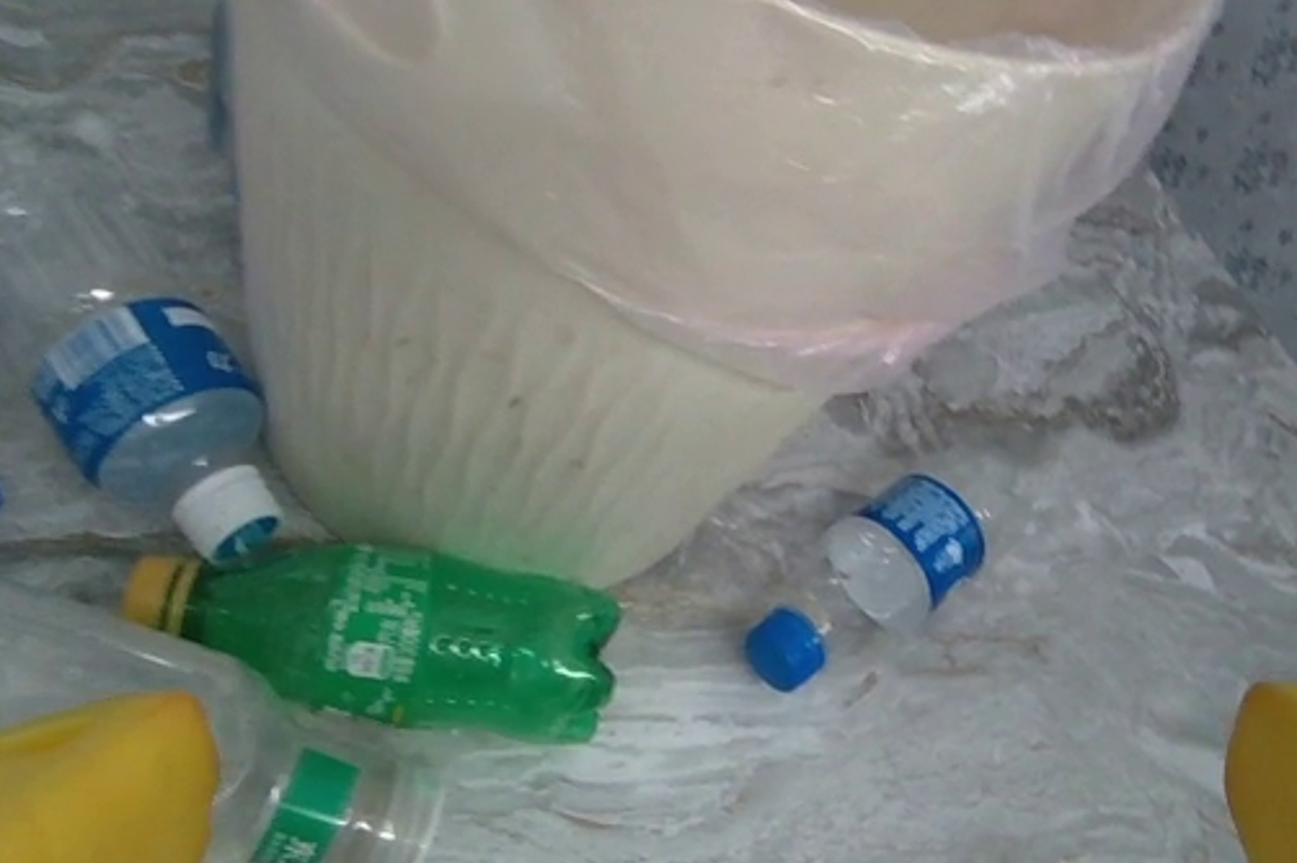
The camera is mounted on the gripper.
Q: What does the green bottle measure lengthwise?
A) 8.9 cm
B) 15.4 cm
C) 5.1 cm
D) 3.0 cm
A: B)
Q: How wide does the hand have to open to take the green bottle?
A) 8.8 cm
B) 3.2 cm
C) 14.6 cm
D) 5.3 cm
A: D)
